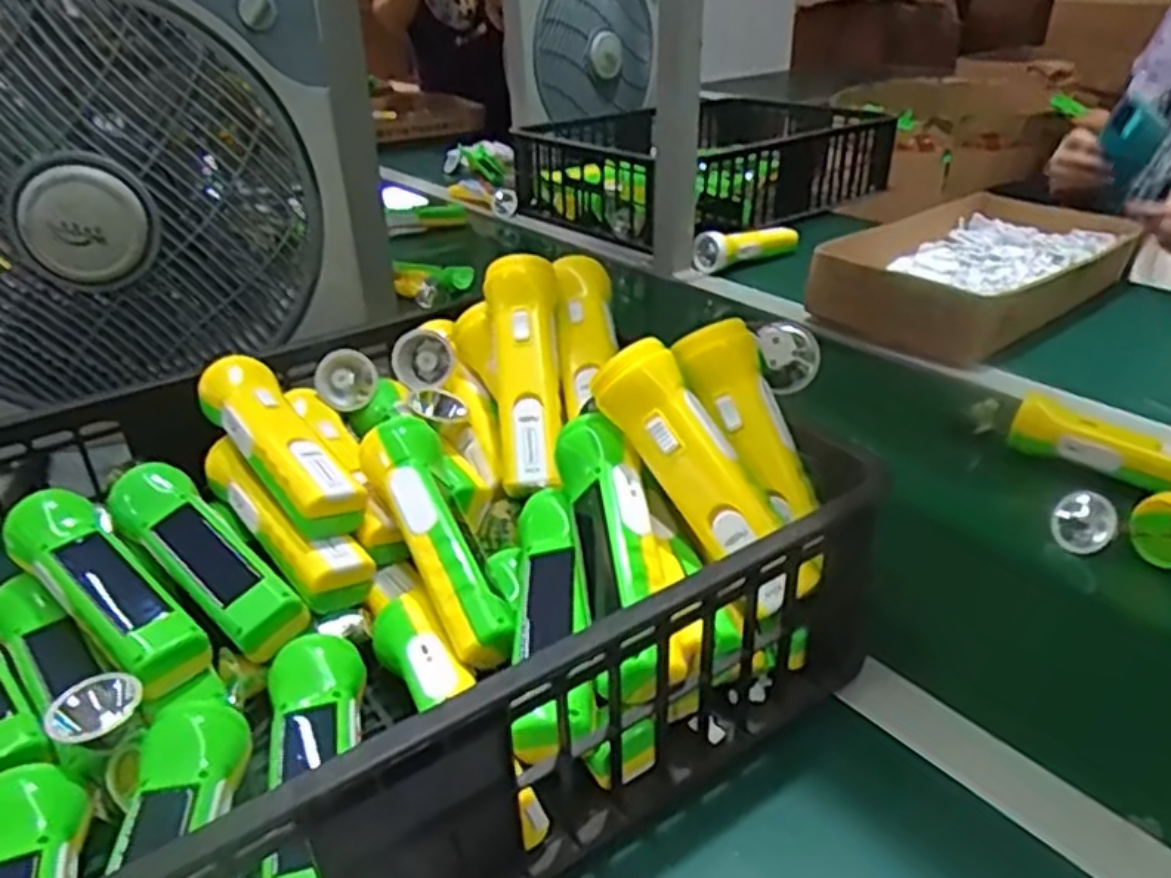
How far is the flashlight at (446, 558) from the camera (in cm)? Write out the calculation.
Edge pixels: (389, 419), (491, 669)
Actual size ≈ 16.4 cm
Apparent size = sqrt((491 - 389)^2 + (669 - 419)^2) = 270 px
Focal length ≈ 860 px
Depth = focal length * actual size / apparent size = 860 * 16.4 / 270 = 52.2 cm
